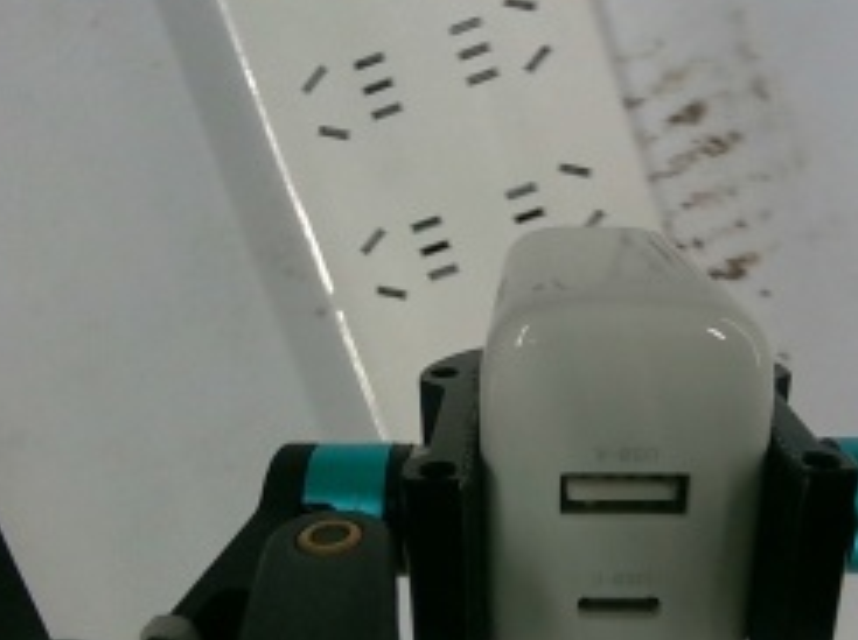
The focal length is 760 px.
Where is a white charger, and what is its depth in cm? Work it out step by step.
Location: (628, 393)
Edges: (488, 473), (758, 473)
Span in the image = 758 - 488 = 270 px
Real span ≈ 3.0 cm
Depth = focal length · real span / span in the image = 760 · 3.0 / 270 = 8.4 cm
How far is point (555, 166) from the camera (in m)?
0.188
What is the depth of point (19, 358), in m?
0.226
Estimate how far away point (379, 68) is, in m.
0.185
